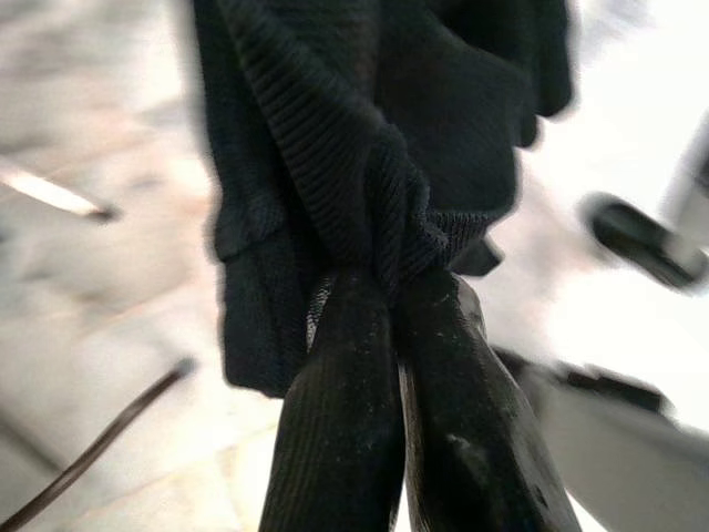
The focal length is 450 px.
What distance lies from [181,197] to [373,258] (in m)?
0.816

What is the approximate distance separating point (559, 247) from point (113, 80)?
86.1 centimetres

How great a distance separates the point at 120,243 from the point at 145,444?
1.214 ft

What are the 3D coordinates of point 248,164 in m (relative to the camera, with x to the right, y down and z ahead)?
(-0.023, -0.020, 0.091)

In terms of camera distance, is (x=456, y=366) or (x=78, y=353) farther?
(x=78, y=353)

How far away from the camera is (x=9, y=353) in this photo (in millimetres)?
849

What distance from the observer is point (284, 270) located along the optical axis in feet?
0.303

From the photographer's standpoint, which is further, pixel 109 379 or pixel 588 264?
pixel 109 379

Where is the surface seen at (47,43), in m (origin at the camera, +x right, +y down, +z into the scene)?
(-0.617, -0.437, 0.878)

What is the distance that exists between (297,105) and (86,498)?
989mm

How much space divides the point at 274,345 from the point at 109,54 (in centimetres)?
98.4

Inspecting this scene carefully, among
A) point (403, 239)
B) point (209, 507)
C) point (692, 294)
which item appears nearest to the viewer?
point (403, 239)

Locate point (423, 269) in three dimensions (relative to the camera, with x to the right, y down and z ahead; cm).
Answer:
(1.2, 0.1, 8.3)

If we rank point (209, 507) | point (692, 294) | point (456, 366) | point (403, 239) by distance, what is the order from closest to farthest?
point (456, 366) < point (403, 239) < point (692, 294) < point (209, 507)

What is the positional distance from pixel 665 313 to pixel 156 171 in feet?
2.883

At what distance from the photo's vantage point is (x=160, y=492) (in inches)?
30.67

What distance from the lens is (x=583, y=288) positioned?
0.679 m

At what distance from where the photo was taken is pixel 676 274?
0.606m

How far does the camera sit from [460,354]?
62mm

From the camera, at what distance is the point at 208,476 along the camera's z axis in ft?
2.499

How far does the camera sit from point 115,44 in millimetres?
854

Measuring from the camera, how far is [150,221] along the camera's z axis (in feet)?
2.713

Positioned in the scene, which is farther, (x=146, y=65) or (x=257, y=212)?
(x=146, y=65)
